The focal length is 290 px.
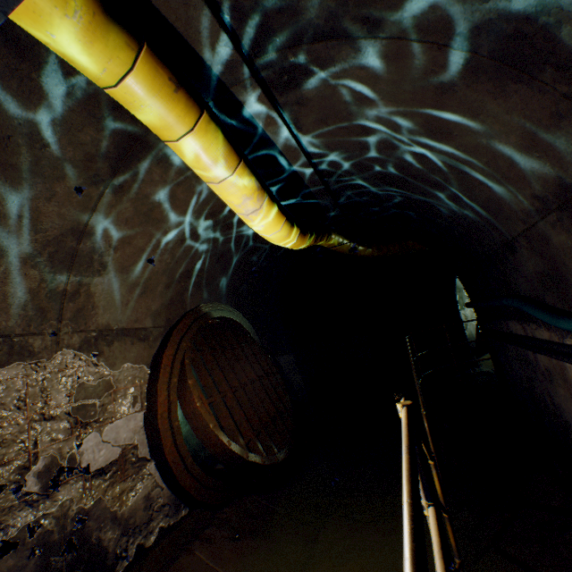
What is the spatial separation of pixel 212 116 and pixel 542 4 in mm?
1866

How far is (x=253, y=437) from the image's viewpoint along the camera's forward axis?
13.6ft

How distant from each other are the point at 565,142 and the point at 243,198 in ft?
7.34

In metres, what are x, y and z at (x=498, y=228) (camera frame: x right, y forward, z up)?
(2.23, 3.01, 0.61)

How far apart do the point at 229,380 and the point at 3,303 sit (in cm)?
307

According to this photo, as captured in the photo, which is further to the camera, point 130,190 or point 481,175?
point 130,190

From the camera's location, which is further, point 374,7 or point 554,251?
point 554,251

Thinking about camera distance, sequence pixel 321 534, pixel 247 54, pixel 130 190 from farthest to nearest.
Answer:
pixel 321 534, pixel 130 190, pixel 247 54

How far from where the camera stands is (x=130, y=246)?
3.35 m

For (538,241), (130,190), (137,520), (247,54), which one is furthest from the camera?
(137,520)

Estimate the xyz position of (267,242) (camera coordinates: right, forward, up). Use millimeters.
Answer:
(-362, 5656, 857)

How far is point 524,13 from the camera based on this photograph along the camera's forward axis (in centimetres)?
130

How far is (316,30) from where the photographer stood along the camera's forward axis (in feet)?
6.32

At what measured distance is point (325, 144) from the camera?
331 centimetres

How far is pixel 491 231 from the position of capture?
10.5 ft

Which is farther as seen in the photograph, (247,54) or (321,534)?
(321,534)

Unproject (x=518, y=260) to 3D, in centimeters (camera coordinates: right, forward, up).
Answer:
(241, 296, 26)

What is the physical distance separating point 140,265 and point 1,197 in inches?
58.1

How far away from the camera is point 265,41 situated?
6.74 ft

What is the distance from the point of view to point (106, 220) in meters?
2.98

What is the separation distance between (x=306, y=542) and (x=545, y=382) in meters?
3.55

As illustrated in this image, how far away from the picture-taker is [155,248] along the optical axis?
3658mm

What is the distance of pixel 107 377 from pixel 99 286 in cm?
105
